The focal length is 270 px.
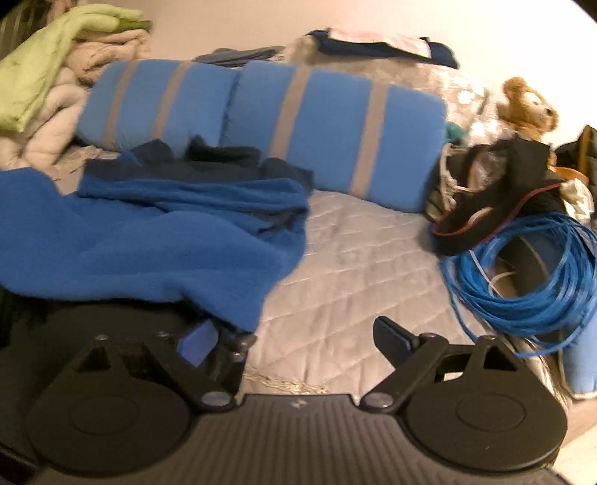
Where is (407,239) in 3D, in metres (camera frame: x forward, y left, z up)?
(0.571, -0.242, 0.028)

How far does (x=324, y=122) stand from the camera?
2.186 ft

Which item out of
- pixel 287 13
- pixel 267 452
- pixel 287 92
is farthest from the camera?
pixel 287 13

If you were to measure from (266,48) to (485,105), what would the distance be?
29.76 inches

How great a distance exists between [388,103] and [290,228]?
1.514 ft

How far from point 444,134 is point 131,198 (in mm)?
774

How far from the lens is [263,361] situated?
0.909 ft

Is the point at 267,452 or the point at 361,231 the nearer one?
the point at 267,452

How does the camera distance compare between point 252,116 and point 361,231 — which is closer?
point 361,231

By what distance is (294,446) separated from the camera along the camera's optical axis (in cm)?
4.5

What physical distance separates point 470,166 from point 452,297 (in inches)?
14.24

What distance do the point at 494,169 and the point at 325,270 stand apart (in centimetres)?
51.7

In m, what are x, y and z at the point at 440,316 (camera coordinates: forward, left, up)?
(0.374, -0.219, -0.098)

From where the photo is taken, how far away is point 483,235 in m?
0.47

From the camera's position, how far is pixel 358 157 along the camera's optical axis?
674mm

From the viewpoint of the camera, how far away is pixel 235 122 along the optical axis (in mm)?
724

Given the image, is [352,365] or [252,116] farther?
[252,116]

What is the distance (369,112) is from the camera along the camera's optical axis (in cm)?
64.1

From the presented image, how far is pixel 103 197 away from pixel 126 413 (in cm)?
55.3

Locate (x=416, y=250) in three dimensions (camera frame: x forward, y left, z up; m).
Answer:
(0.537, -0.250, 0.003)

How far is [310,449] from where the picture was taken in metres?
0.04

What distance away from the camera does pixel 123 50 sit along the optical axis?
2.488 ft

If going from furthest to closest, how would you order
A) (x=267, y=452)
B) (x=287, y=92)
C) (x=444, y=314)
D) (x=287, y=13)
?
(x=287, y=13)
(x=287, y=92)
(x=444, y=314)
(x=267, y=452)
